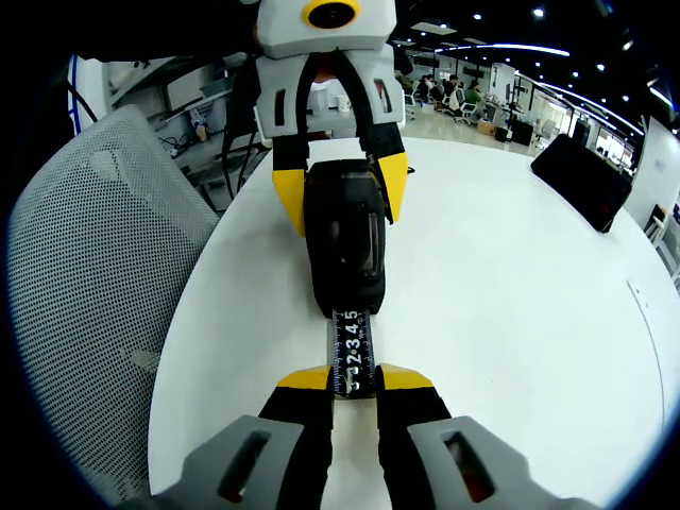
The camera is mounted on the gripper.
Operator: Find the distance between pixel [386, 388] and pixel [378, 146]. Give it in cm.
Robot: 13.6cm
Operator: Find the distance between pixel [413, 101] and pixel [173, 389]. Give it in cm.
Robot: 476.8cm
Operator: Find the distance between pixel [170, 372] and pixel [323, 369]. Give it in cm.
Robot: 12.7cm
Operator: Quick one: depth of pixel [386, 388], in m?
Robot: 0.083m
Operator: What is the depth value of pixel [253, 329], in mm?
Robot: 144mm
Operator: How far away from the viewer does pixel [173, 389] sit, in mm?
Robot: 106mm
